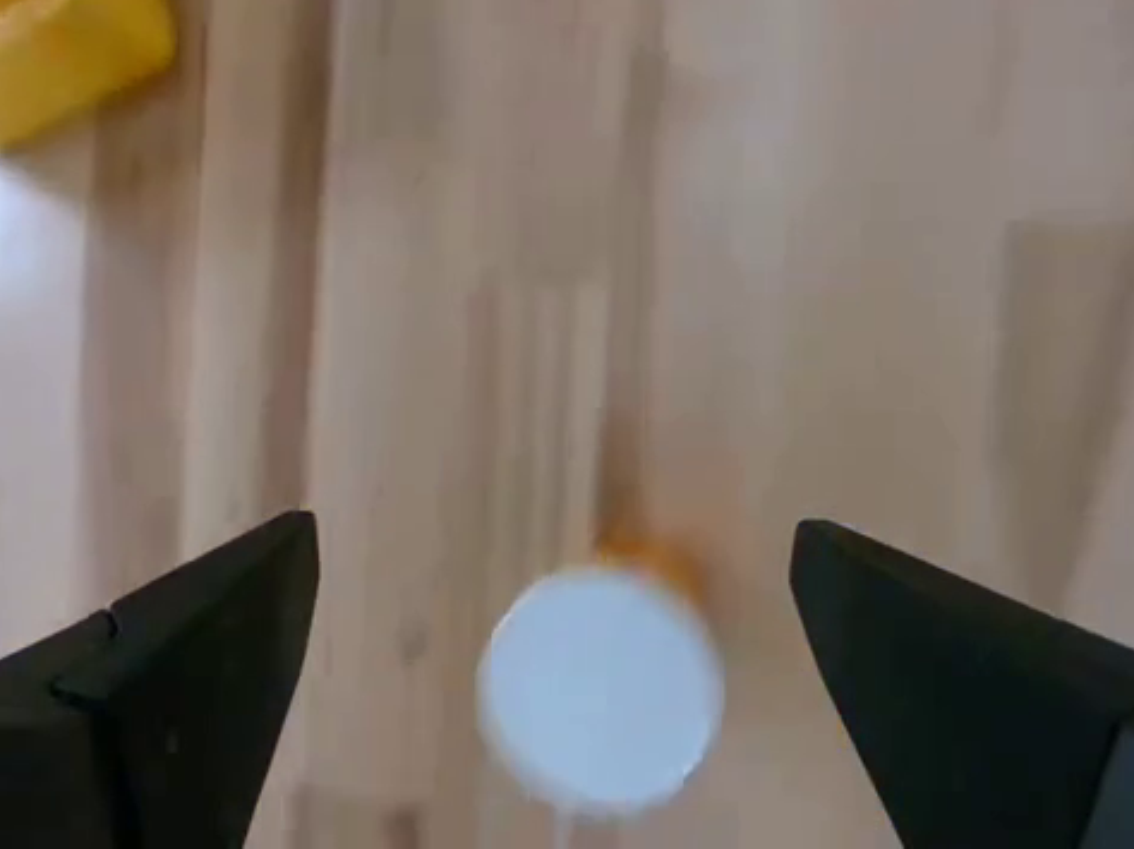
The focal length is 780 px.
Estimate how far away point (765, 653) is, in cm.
20.1
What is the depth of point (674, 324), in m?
0.206
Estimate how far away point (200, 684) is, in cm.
7.3
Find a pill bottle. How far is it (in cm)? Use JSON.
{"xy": [600, 677], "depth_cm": 14.6}
